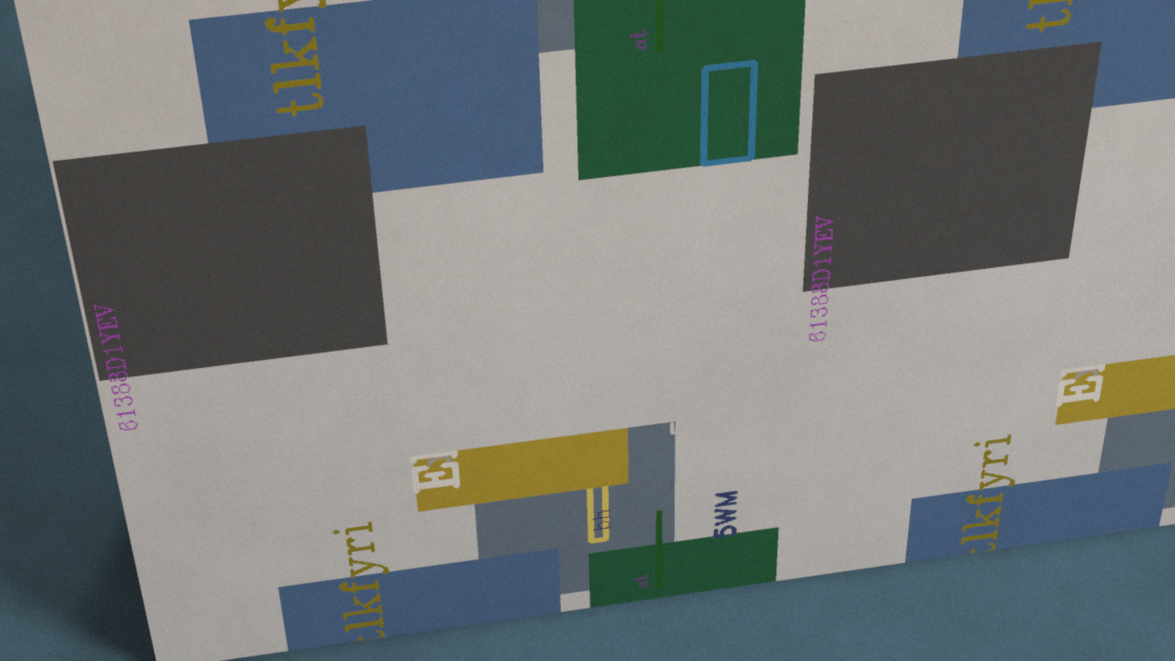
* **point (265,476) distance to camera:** 15.3 in
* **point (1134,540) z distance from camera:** 17.3 in
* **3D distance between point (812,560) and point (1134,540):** 2.6 in
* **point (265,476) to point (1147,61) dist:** 6.7 in
